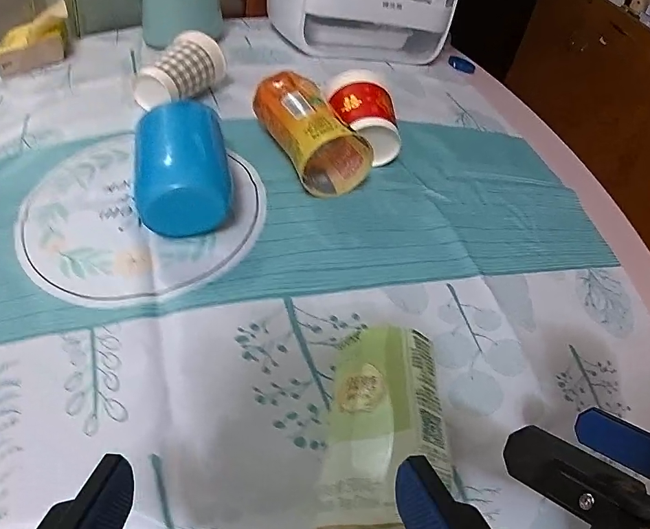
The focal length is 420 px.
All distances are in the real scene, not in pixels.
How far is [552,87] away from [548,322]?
78.55 inches

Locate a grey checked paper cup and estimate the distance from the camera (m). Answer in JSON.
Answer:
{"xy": [183, 69], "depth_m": 0.378}

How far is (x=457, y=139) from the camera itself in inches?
18.87

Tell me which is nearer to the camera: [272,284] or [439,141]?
[272,284]

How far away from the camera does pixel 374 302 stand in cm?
29.0

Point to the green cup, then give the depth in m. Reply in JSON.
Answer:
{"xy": [383, 436], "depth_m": 0.168}

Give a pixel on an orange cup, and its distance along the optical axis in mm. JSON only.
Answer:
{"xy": [312, 135], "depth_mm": 315}

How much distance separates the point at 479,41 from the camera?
7.391ft

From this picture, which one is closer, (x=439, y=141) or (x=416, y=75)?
(x=439, y=141)

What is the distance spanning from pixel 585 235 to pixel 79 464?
523 millimetres

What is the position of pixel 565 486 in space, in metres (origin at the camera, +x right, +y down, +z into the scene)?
(0.078, 0.062, 0.103)

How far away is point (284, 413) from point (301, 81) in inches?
11.29

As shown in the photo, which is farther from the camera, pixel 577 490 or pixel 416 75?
pixel 416 75

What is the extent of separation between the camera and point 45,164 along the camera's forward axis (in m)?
0.33

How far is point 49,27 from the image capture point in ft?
1.49

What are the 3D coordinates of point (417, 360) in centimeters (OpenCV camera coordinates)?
(4.6, 4.5, 20.1)

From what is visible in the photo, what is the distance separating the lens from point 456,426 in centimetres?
24.1

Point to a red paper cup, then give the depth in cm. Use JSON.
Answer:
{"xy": [363, 109], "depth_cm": 36.3}

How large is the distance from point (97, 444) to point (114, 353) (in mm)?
58

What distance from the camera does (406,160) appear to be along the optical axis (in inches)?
16.48

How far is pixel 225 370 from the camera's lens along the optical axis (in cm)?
23.4
